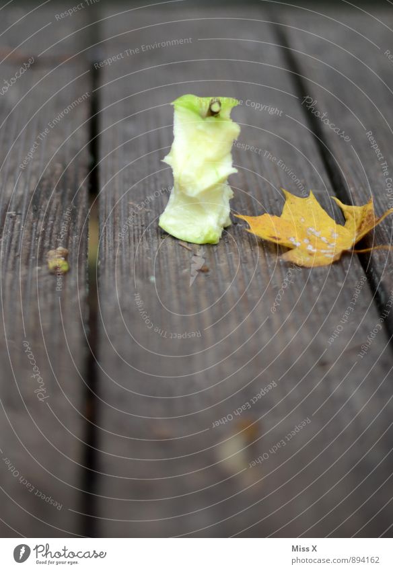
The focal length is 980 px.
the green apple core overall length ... 63 mm.
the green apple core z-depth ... 422 mm.
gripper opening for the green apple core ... 31 mm.
